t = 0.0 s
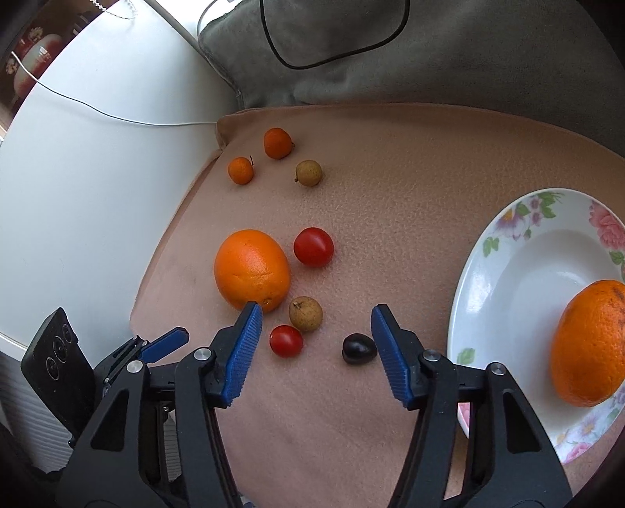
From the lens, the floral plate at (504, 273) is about 11.4 cm away.
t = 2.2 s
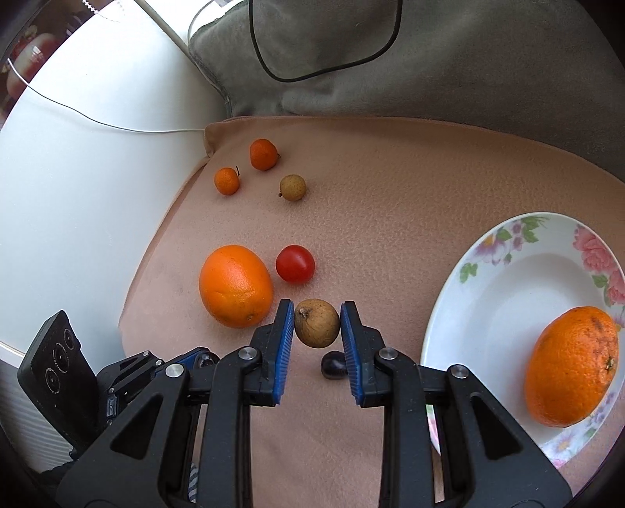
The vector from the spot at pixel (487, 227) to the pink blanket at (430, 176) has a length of 7.0 cm.
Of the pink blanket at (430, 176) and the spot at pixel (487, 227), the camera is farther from the pink blanket at (430, 176).
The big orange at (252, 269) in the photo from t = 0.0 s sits 17.3 cm from the camera.
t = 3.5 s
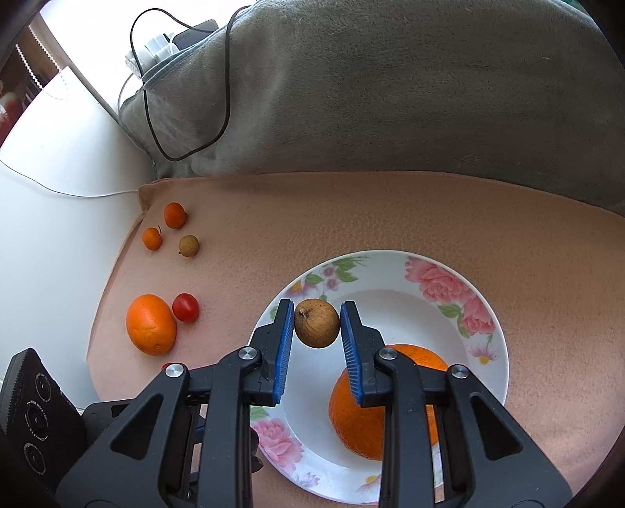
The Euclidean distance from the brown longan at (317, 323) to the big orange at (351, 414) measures 5.3 cm.
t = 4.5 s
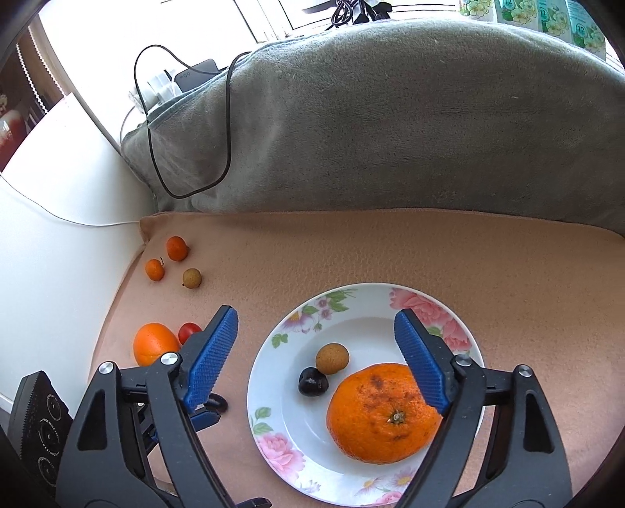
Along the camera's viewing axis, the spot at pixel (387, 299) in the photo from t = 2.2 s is 16.7 cm out.
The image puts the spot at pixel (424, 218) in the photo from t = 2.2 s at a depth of 17.9 cm.
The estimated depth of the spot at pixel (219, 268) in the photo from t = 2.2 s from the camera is 18.1 cm.
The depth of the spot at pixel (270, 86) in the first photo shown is 31.4 cm.
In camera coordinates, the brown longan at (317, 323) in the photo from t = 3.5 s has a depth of 12.0 cm.
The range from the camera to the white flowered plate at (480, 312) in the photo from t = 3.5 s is 11.9 cm.
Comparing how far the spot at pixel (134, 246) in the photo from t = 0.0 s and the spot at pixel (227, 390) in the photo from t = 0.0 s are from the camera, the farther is the spot at pixel (134, 246) in the photo from t = 0.0 s.
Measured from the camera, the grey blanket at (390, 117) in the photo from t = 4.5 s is 14.9 cm away.
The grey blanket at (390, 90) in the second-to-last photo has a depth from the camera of 13.2 cm.
